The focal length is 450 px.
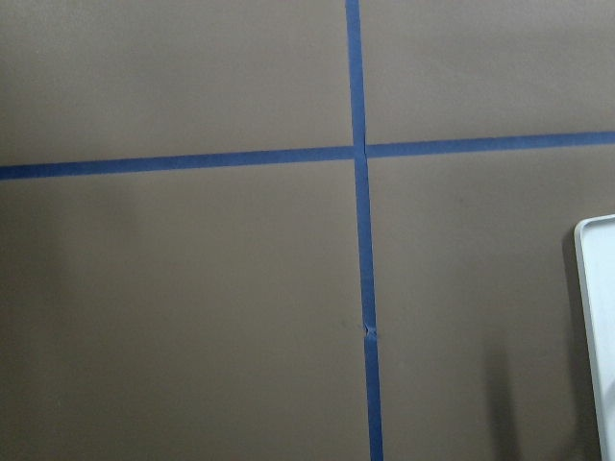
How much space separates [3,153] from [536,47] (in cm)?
40.0

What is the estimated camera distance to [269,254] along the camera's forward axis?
33.2 centimetres

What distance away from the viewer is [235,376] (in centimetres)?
33.4

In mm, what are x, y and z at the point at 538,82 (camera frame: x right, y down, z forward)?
(170, -111, 329)

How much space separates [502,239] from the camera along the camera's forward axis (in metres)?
0.333

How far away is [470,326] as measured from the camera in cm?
33.5

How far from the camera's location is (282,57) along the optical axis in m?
0.326

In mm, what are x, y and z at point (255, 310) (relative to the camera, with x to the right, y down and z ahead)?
(-39, 58, 333)

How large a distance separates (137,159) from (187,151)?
0.037 metres

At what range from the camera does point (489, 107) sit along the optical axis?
0.329 metres

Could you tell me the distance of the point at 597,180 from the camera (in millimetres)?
332

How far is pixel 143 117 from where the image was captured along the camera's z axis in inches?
12.88

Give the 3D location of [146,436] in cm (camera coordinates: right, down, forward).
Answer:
(-12.1, 15.3, 33.5)

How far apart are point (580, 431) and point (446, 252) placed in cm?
17.3

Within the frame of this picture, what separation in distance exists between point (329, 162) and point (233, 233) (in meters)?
0.088

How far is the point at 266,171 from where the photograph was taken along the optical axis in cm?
33.0

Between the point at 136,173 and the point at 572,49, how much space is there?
0.333 metres

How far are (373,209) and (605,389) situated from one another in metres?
0.223
